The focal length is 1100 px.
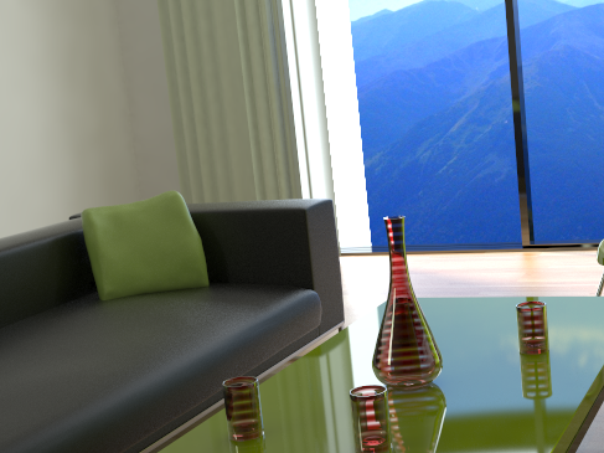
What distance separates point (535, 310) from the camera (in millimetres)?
2691

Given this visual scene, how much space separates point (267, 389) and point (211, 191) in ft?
13.0

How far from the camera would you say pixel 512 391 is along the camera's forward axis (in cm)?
243

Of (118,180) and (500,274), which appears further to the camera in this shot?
(118,180)

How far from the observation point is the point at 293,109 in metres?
6.24

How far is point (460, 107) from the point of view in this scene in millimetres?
11999

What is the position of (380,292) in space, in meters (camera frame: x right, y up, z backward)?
(0.38, -0.32, -5.29)

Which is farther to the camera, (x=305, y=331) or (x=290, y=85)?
(x=290, y=85)

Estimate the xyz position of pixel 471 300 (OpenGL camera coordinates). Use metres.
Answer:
(0.52, -0.23, -3.36)

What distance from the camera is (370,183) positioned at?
39.5 feet

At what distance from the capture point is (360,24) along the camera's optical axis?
465 inches

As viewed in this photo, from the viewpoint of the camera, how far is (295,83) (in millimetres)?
6229

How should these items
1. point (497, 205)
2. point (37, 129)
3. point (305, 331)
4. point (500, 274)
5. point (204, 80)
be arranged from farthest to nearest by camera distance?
point (497, 205)
point (204, 80)
point (37, 129)
point (500, 274)
point (305, 331)

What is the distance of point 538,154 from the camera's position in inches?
469

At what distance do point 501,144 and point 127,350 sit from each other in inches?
368

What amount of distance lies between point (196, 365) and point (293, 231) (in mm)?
913

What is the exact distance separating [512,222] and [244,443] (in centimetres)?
1012

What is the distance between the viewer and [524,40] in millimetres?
11757

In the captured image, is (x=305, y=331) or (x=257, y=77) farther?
(x=257, y=77)

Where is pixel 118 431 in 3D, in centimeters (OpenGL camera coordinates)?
(-45, -50, -273)

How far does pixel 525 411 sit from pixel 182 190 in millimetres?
4553

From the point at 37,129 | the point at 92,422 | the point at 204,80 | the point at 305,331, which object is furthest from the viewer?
the point at 204,80

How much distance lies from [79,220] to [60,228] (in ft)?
0.60
